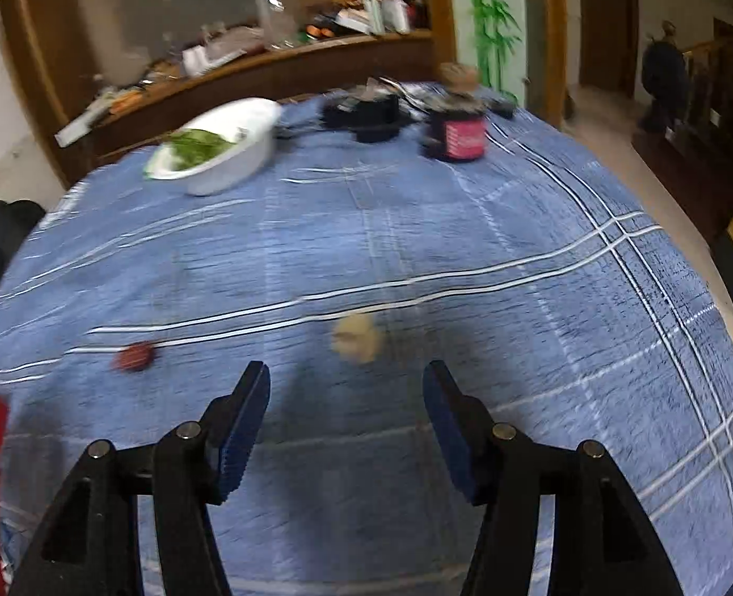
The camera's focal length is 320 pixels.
Q1. Is the surface at (178, 416) more remote from the camera than the surface at (507, 493)?
[A] Yes
[B] No
A1. A

Q2. Estimate how far the surface at (178, 416) lies from the surface at (410, 19) in the physical scene.
[A] 1.30m
[B] 2.61m
[C] 0.65m
A2. C

Q3. How far would I have to move to get from the surface at (207, 211) to the surface at (186, 379) in a straight line?
[A] 0.11m
[B] 0.24m
[C] 0.16m
[D] 0.07m
A3. C

Q4. Report the depth value at the surface at (207, 211).
[A] 0.25m
[B] 0.16m
A4. A

Q5. Okay, how far behind the surface at (186, 379) does the surface at (410, 19) sit?
[A] 0.52m
[B] 0.26m
A5. B

Q6. Of the surface at (460, 160) and the surface at (329, 15), which is a longer way from the camera?
[A] the surface at (329, 15)
[B] the surface at (460, 160)
A6. A

